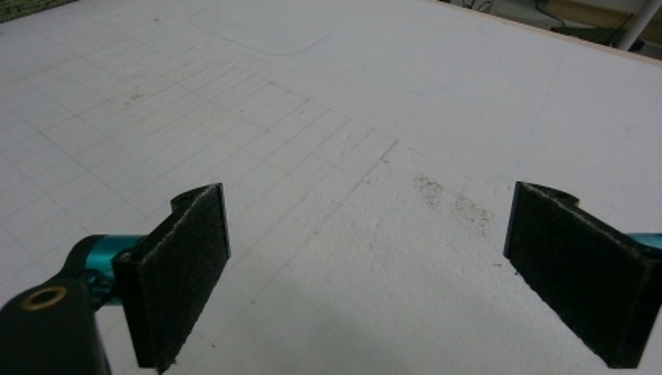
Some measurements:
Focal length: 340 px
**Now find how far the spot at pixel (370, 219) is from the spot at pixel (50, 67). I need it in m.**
0.295 m

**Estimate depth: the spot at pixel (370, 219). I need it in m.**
0.188 m

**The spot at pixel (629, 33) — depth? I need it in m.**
1.441 m

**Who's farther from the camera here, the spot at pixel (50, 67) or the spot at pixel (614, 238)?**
The spot at pixel (50, 67)

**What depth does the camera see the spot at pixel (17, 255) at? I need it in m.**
0.164 m

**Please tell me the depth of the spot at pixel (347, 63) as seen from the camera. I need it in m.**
0.305 m

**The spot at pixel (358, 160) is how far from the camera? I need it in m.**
0.220 m

